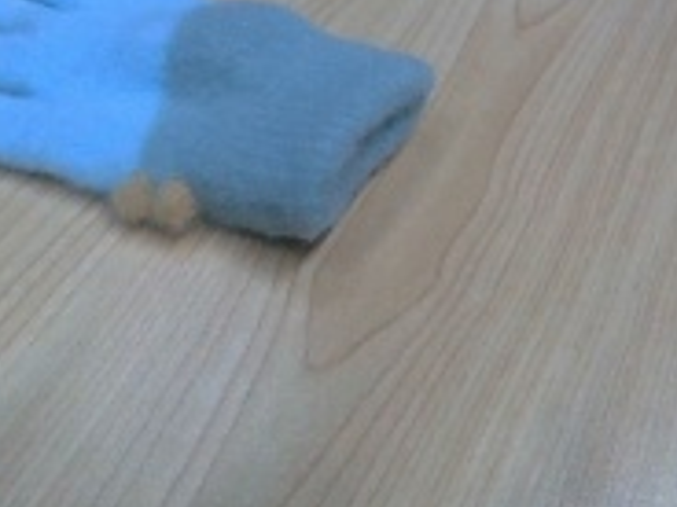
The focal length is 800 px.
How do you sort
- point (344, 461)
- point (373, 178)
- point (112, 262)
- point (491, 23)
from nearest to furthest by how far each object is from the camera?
point (344, 461) → point (112, 262) → point (373, 178) → point (491, 23)

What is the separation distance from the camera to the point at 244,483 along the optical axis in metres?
0.129

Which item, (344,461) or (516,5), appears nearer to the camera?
(344,461)

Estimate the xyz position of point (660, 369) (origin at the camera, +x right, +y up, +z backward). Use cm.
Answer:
(5.9, -2.2, -15.1)

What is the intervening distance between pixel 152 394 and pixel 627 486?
0.082m

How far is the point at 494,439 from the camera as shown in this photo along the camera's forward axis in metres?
0.138

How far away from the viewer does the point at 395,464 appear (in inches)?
5.26

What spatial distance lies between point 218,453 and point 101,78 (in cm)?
10.1

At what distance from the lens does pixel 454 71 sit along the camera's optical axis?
0.213m

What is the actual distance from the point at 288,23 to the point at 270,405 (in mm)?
96

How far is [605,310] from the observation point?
16.0cm

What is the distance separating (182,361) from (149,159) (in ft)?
0.160

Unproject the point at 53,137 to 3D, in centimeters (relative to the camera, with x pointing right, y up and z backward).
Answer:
(-6.4, 2.6, -17.7)

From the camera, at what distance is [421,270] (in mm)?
165

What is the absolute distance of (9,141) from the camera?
17.8 cm

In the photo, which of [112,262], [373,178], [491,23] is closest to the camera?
[112,262]

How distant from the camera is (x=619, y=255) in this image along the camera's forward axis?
0.171 m

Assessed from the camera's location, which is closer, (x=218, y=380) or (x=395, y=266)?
(x=218, y=380)

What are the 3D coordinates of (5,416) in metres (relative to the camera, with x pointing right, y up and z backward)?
(-0.059, -0.029, -0.135)

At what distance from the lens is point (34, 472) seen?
12.8 centimetres

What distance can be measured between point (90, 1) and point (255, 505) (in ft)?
0.473

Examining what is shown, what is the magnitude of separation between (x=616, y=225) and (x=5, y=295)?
128 millimetres

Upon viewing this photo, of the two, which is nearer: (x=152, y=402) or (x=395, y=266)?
(x=152, y=402)
